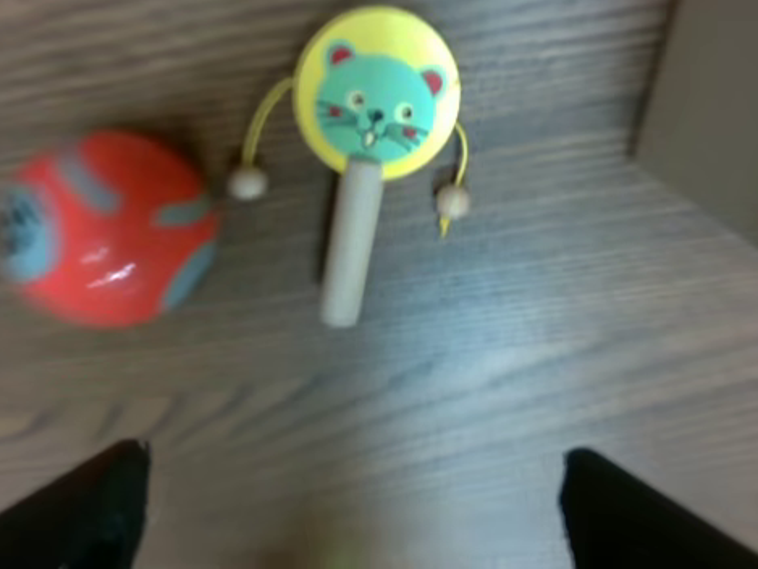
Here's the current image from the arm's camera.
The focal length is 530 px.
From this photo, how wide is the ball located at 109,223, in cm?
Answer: It measures about 5.7 centimeters.
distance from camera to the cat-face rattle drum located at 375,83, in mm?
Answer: Somewhere near 157 millimeters.
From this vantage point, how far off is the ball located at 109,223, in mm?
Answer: The ball located at 109,223 sits about 135 millimeters away.
